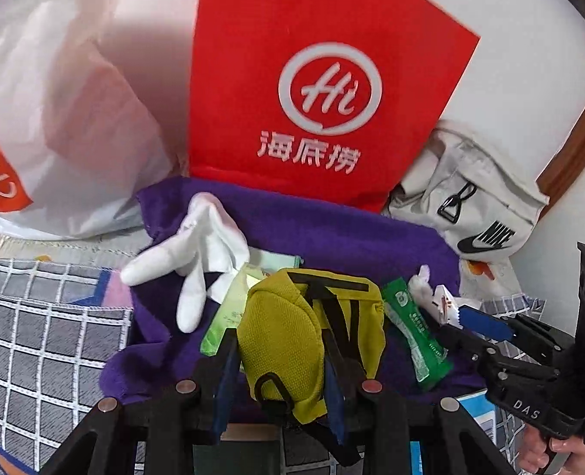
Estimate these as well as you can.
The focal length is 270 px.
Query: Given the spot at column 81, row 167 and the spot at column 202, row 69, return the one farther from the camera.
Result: the spot at column 202, row 69
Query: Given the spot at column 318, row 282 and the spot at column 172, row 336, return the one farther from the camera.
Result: the spot at column 172, row 336
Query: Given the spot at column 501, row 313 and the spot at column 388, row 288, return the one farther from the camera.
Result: the spot at column 501, row 313
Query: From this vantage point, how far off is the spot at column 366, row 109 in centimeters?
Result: approx. 20.6 centimetres
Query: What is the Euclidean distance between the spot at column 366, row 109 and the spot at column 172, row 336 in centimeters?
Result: approx. 24.3 centimetres
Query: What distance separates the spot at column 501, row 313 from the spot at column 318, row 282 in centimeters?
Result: approx. 40.8 centimetres
